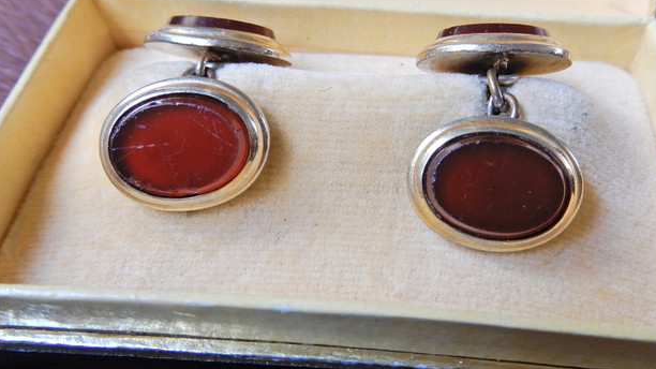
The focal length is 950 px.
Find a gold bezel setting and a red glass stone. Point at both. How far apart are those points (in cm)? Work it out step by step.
Gold bezel setting: at (197, 89), depth ≈ 9.6 cm
Red glass stone: at (496, 187), depth ≈ 9.3 cm
Gap across the image ≈ 3.1 cm
Depth gap = 9.6 - 9.3 = 0.3 cm
Straight-line distance = √(gap across the image² + depth gap²) = √(3.1² + 0.3²) = 3.1 cm
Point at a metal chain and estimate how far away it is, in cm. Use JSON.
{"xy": [498, 92], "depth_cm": 9.9}
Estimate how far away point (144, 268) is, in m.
0.092
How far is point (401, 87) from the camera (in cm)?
10.2
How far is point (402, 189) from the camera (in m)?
0.097
